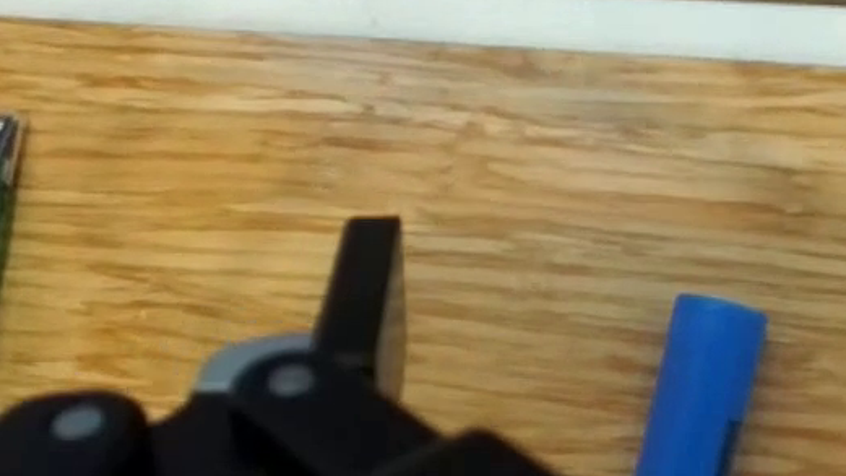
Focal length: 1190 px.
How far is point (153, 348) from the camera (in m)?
0.269
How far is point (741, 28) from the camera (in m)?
0.269
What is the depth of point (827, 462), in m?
0.233
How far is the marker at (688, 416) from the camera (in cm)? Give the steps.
Actual span ≈ 1.7 cm
Opposite edges: (650, 408), (739, 429)
Span in pixels = √((739 − 650)² + (429 − 408)²) = 91 px
Depth = focal length × actual span ÷ span in pixels = 1190 × 1.7 ÷ 91 = 22.2 cm
